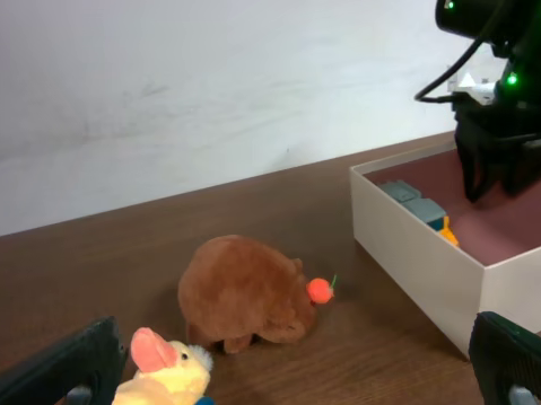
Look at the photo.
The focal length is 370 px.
Turn this photo upside down. Is the gripper then to the left or right of the yellow plush at pixel (169, 381)?
=> left
Should a hand pushing the yellow plush at pixel (169, 381) toward the gripper rest on its right side, camera's view?
=> no
